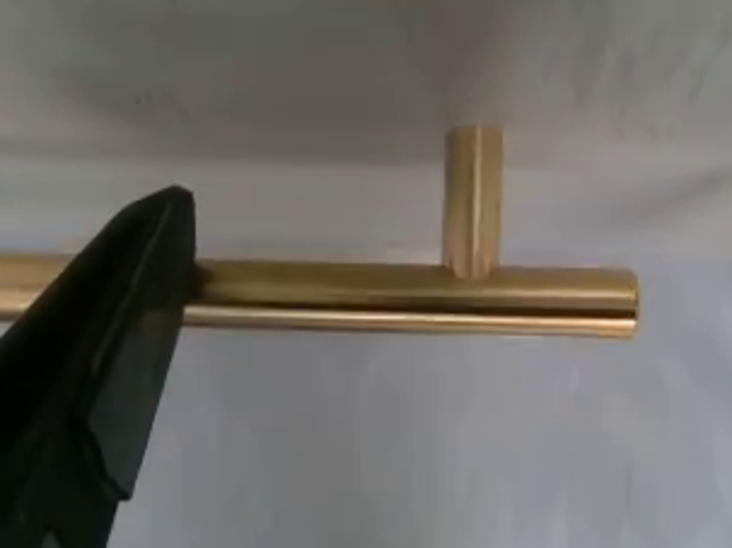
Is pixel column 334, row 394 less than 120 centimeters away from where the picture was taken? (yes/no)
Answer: yes
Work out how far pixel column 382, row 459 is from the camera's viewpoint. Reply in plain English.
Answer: It's about 53.6 centimeters away.
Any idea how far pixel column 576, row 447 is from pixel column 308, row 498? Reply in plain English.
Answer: 18.3 centimeters
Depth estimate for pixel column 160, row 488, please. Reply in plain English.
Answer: Pixel column 160, row 488 sits about 54.2 centimeters away.
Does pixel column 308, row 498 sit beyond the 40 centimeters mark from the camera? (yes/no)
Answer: yes
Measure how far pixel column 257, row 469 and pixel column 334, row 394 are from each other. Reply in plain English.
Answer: Around 7.1 centimeters.
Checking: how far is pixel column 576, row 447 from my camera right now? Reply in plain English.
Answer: About 52.9 centimeters from the camera.
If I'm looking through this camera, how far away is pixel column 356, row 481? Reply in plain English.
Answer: Its depth is about 53.6 centimeters.
